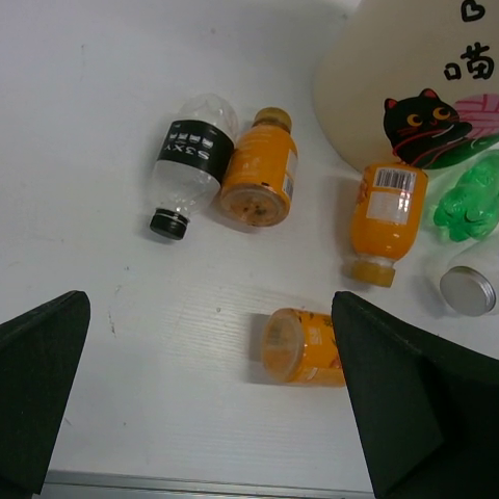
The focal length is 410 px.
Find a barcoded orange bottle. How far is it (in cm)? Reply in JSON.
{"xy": [388, 213], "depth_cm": 37.9}
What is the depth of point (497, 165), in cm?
45.1
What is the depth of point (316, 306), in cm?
40.6
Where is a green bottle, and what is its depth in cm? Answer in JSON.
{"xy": [482, 191], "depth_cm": 43.3}
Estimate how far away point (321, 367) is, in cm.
32.0
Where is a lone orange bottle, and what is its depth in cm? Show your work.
Pixel: (300, 346)
Edge pixels: (301, 383), (306, 311)
Apparent size = sqrt((306 - 301)^2 + (383 - 311)^2) = 72 px
Physical size: about 5.8 cm
Depth = focal length * physical size / apparent size = 410 * 5.8 / 72 = 33.0 cm
